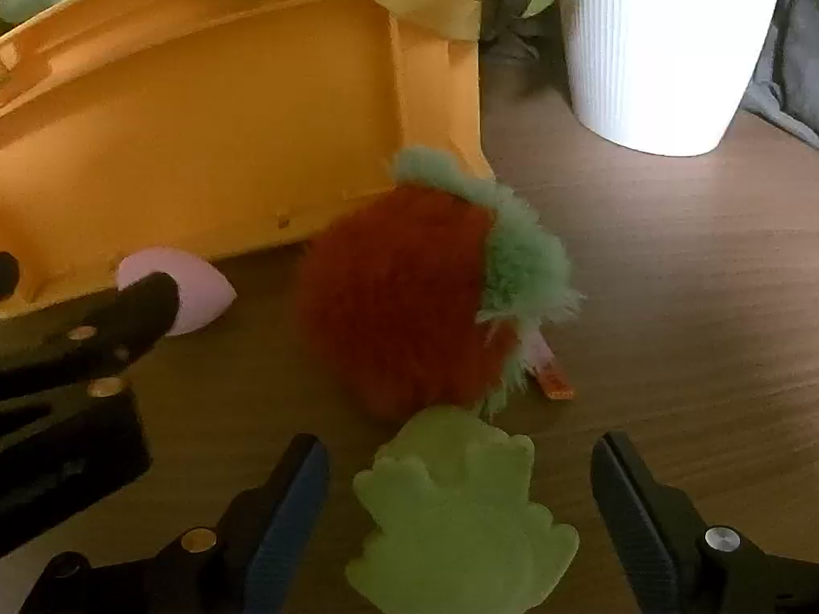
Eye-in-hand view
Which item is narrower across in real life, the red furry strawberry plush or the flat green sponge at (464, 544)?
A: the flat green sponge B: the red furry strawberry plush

A

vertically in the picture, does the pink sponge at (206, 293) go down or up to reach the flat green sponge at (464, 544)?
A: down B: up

A

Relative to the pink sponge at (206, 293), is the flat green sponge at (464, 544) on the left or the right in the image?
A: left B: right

B

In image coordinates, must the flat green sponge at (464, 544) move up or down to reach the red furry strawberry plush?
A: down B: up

B

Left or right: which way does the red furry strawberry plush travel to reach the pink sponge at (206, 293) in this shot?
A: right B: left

B

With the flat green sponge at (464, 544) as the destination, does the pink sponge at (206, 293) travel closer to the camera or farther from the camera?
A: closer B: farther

A

